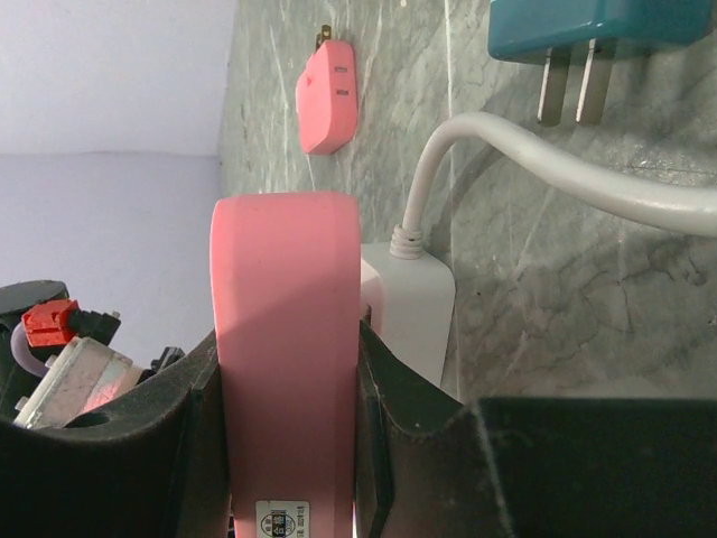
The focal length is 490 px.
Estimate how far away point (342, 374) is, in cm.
10.4
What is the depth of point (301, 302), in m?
0.099
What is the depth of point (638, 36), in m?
0.094
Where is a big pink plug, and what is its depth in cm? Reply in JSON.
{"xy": [285, 291], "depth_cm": 9.9}
